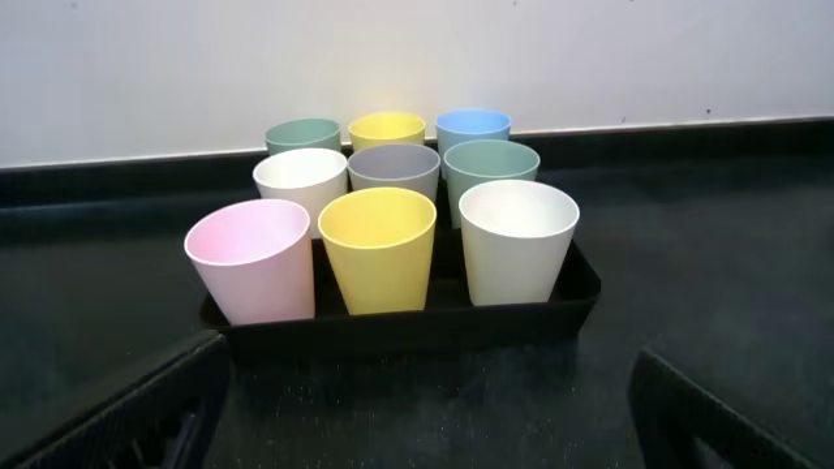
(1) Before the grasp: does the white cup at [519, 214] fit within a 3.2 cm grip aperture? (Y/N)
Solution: N
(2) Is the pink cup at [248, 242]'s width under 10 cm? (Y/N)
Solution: Y
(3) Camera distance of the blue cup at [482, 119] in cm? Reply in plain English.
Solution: Seen from the camera, the blue cup at [482, 119] lies at a depth of 44.4 cm.
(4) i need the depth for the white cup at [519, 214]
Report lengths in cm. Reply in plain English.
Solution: In this image, the depth of the white cup at [519, 214] is roughly 29.5 cm.
